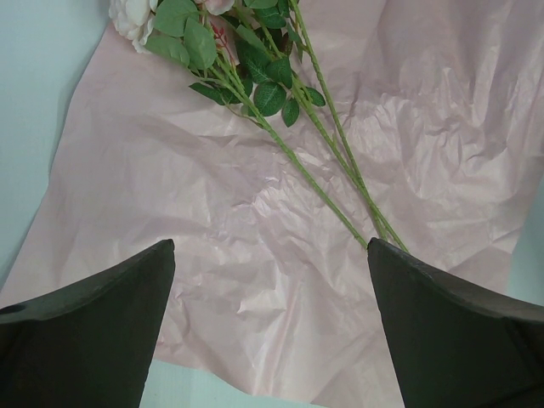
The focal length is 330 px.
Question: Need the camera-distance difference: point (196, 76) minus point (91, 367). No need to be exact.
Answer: Point (196, 76) sits 25 cm further back.

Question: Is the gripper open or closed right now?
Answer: The gripper is open, with a wide gap between its two fingers.

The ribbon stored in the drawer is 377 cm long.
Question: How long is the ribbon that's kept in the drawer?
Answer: The ribbon in the drawer is 377 cm long.

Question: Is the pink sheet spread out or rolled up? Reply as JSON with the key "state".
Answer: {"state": "spread out"}

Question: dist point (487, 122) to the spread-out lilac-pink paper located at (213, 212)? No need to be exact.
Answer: Roughly 36 cm in a straight line.

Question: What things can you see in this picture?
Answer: I can see flowers with green leaves and long stems, a pink sheet of paper, a pale surface underneath, and two dark gripper fingers.

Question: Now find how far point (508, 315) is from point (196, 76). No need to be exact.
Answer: The distance is about 34 cm.

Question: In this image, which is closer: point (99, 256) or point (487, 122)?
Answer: Closer: point (99, 256)

